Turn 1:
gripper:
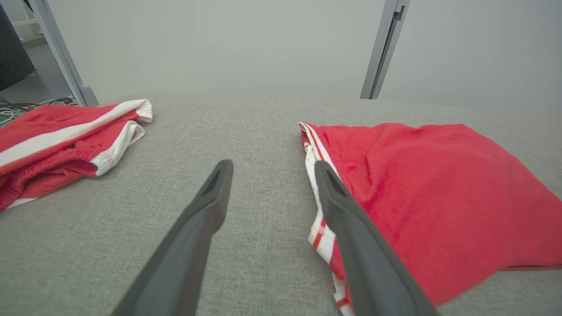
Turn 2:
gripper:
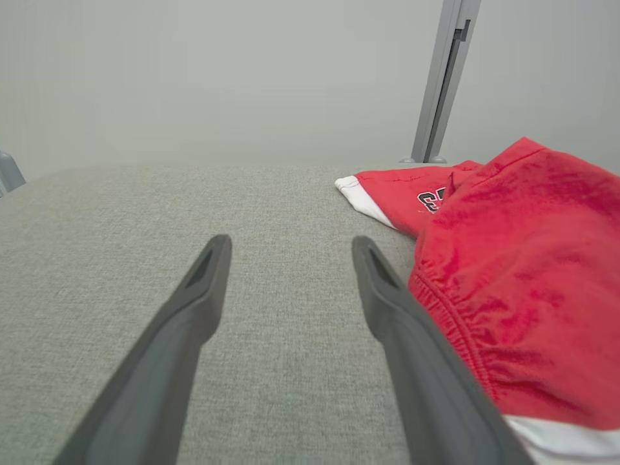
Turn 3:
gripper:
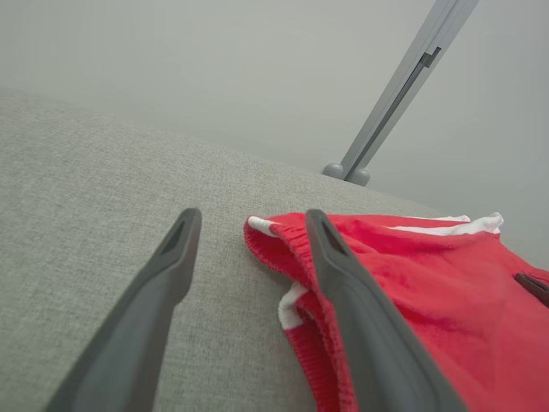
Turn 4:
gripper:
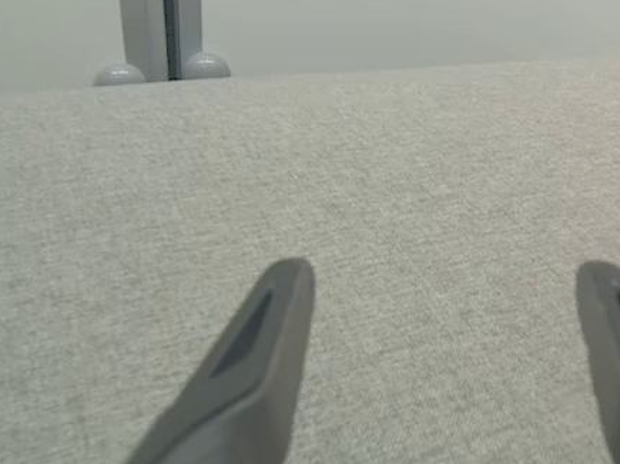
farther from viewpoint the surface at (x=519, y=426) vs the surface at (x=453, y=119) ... the surface at (x=453, y=119)
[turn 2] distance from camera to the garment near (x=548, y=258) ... 16.1 centimetres
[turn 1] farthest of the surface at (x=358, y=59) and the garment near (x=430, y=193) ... the surface at (x=358, y=59)
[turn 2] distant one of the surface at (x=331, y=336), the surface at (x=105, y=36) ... the surface at (x=105, y=36)
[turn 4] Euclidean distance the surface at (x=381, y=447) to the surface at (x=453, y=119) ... 17.7 centimetres
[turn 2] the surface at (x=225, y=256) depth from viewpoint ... 9.6 centimetres
